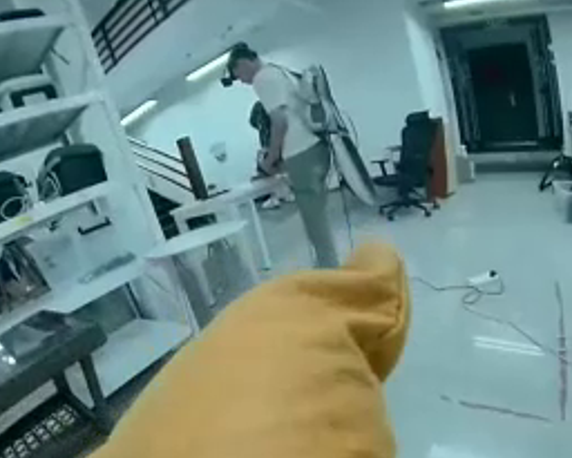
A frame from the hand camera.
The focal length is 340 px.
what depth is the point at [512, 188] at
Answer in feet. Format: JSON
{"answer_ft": 14.7}
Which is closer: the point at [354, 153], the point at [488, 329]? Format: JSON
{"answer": "point at [488, 329]"}
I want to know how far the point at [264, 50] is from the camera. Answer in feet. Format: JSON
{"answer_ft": 16.5}
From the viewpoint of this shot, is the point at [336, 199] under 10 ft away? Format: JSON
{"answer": false}
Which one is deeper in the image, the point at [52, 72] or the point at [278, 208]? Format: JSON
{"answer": "point at [278, 208]"}
